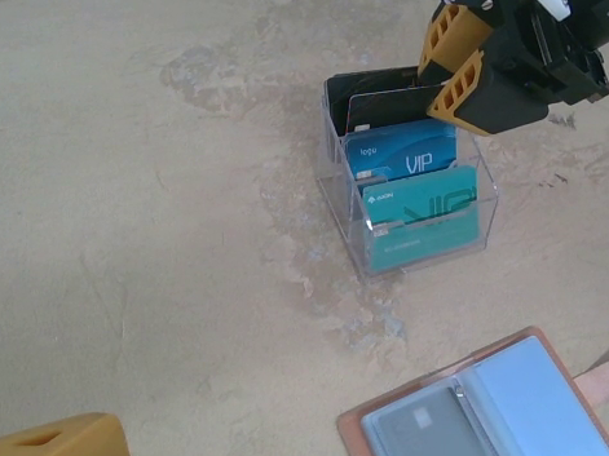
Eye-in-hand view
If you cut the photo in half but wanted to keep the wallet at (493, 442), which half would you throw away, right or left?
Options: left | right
left
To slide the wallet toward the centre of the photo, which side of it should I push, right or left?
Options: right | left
right
